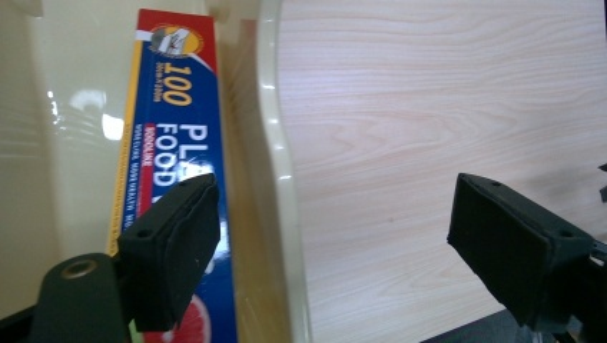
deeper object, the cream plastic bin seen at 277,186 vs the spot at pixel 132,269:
The cream plastic bin seen at 277,186
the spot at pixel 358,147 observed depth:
33 centimetres
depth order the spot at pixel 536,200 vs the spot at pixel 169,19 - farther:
The spot at pixel 536,200
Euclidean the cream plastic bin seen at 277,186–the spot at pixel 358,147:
20 centimetres
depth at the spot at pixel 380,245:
34 centimetres
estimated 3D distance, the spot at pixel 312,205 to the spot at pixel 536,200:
32 centimetres
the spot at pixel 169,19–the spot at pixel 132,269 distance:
19 centimetres
